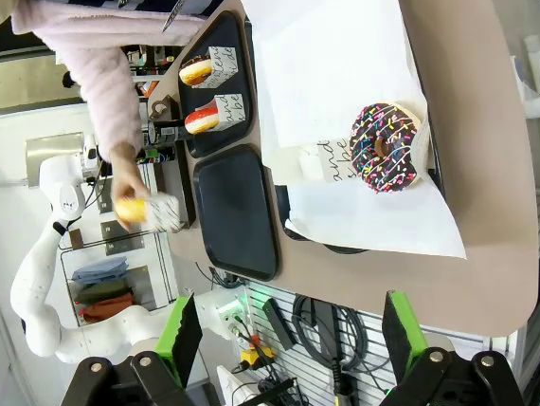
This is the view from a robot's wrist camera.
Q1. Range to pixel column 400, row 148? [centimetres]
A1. Roughly 30.2 cm from the viewpoint.

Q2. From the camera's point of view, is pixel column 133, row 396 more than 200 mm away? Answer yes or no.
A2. no

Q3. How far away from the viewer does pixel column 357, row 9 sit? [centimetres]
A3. 33.8 cm or so.

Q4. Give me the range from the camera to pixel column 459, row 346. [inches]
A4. About 13.9 in from the camera.

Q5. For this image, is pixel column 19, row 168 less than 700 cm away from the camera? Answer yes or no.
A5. yes

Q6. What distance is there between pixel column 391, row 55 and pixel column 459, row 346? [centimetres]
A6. That's roughly 34.8 cm.

